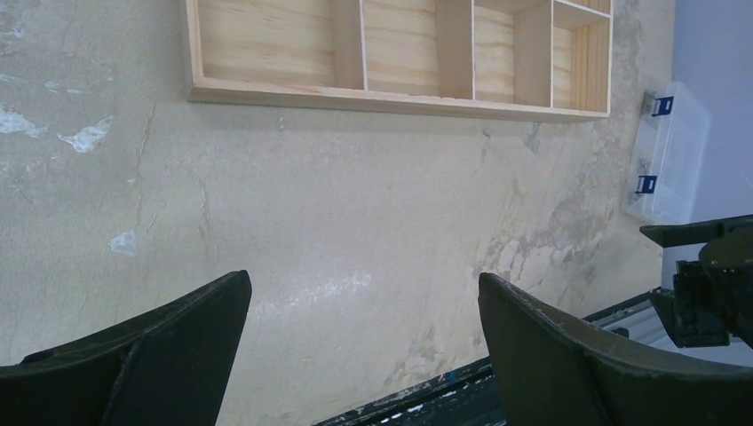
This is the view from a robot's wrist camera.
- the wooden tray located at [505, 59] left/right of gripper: Right
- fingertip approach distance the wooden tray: 32 centimetres
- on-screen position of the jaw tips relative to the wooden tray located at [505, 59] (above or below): Below
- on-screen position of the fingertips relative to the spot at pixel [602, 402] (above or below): Above
